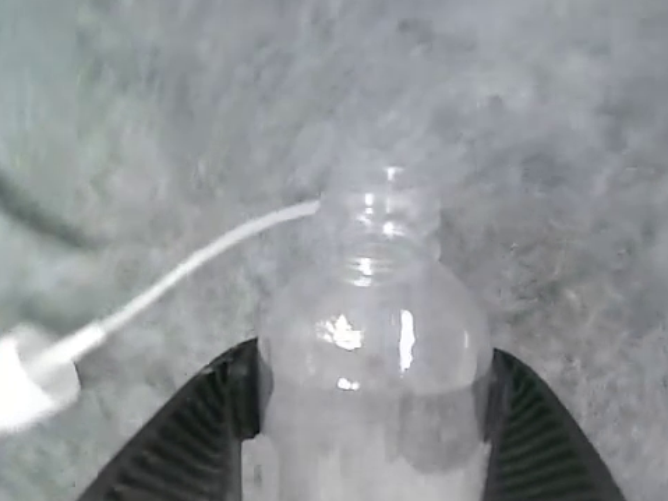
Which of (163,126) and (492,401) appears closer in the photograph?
(492,401)

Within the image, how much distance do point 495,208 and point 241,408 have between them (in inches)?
4.25

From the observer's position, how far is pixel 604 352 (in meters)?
0.200

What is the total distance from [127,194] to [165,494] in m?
0.111

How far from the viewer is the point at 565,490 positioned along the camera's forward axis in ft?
0.297

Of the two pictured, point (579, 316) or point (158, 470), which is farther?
point (579, 316)

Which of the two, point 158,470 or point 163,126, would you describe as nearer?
point 158,470

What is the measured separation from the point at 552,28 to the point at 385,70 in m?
0.052

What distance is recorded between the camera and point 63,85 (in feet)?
0.592

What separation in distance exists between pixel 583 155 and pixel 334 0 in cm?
8.8

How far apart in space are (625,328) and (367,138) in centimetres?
10.4

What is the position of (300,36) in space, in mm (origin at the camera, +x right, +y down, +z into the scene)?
(-9, -61, 182)

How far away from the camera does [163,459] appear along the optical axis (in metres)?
0.099

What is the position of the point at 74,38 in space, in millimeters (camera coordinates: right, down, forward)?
(-70, -58, 179)

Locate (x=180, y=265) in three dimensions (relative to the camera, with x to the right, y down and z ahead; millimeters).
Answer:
(-45, 5, 188)

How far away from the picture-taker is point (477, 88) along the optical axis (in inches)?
7.37

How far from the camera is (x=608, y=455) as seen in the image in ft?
0.671

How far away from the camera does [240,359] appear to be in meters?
0.127

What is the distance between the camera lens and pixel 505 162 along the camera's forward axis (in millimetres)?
191

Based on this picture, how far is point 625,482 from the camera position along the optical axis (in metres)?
0.206

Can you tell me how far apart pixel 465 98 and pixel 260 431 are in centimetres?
11.5
